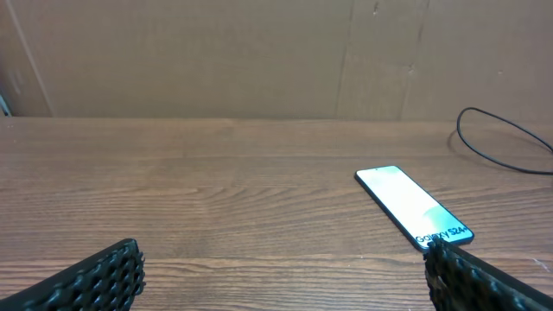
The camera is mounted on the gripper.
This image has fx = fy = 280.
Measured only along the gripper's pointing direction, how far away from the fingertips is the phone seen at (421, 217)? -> 8.2 inches forward.
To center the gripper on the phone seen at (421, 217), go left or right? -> Confirmed: right.
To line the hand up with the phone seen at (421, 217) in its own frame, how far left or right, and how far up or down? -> It's 7.0 inches right and 5.8 inches down.
